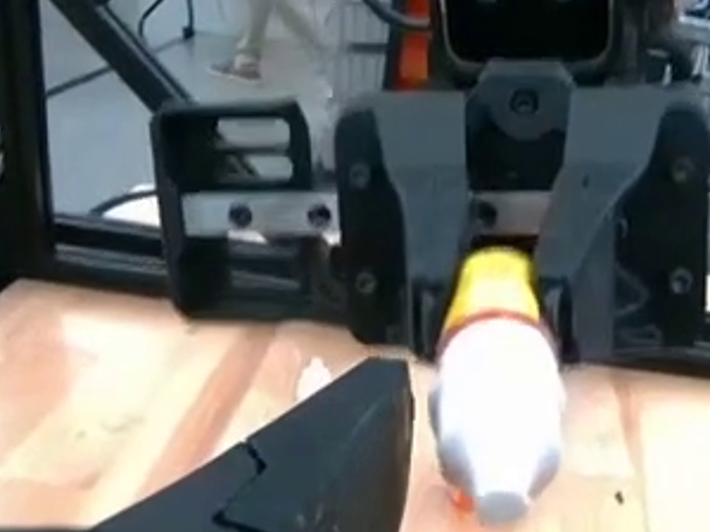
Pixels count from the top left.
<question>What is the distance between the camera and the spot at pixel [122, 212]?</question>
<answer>25.7 in</answer>
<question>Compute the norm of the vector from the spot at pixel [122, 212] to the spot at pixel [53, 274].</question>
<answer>3.8 in</answer>
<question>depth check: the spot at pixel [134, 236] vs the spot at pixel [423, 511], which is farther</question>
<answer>the spot at pixel [134, 236]</answer>
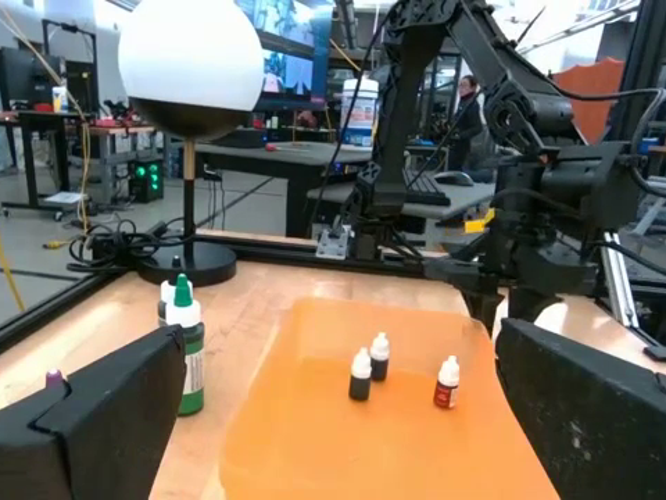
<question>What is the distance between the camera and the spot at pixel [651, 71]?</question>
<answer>25.9 in</answer>
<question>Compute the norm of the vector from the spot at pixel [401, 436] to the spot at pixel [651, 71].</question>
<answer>24.6 in</answer>
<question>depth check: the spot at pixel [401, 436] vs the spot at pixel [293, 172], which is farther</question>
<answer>the spot at pixel [293, 172]</answer>
